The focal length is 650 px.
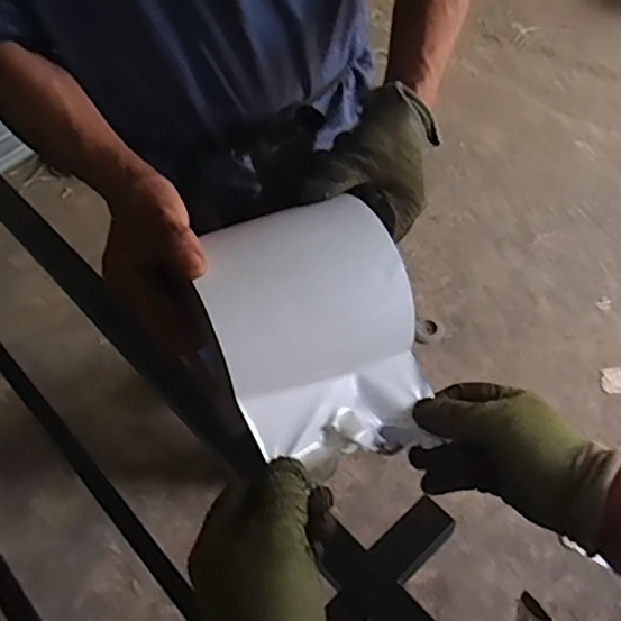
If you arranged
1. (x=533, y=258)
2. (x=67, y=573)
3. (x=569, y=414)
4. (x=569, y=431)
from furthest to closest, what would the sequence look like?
(x=533, y=258)
(x=569, y=414)
(x=67, y=573)
(x=569, y=431)

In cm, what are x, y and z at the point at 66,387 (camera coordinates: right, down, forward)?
(-66.3, 21.3, 177.8)

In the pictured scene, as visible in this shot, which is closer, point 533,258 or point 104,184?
point 104,184

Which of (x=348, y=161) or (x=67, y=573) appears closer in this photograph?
(x=348, y=161)

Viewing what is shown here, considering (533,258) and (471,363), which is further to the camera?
(533,258)

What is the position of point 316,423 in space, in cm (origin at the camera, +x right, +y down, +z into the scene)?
(0.4, 8.3, 47.2)

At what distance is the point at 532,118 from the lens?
7.331 ft

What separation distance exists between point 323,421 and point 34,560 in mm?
1145

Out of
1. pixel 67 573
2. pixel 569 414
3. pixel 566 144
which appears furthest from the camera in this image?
pixel 566 144

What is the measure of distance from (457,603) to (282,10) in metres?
1.170

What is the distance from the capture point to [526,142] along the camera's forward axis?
2160mm

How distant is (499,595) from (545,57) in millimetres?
1963

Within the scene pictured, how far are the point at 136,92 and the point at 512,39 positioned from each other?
2.223 m

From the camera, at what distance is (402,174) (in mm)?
534

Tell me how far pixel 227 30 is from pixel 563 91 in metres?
2.038

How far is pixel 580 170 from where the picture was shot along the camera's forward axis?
6.831 feet

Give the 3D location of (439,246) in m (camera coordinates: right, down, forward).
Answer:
(0.377, -0.185, 1.891)

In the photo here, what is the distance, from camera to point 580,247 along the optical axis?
6.163 ft

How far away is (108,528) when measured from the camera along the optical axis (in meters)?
1.465

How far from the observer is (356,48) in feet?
2.410

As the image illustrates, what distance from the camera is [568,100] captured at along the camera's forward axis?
90.25 inches

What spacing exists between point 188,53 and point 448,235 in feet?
4.605

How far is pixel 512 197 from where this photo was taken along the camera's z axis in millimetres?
2019
